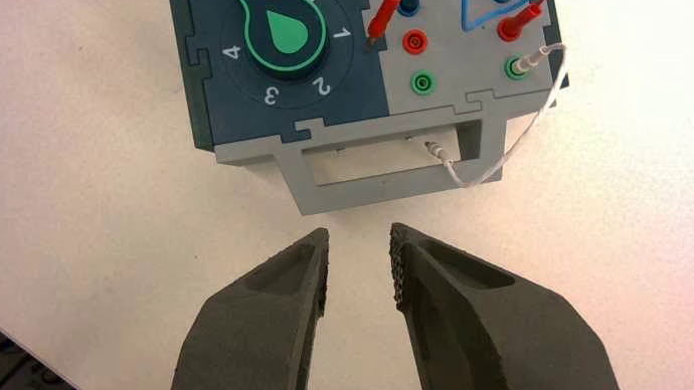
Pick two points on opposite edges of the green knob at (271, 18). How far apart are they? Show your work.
Actual span: about 3.9 cm
Endpoints: (243, 28), (316, 5)
Apparent span = sqrt((316 - 243)^2 + (28 - 5)^2) = 77 px
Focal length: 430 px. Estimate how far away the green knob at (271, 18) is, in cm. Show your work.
Depth = focal length * actual span / apparent span = 430 * 3.9 / 77 = 21.8 cm
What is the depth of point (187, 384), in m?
0.07
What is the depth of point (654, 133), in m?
0.34
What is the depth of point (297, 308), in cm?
8.1
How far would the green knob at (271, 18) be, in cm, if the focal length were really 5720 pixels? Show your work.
Depth = focal length * actual span / apparent span = 5720 * 3.9 / 77 = 289.7 cm
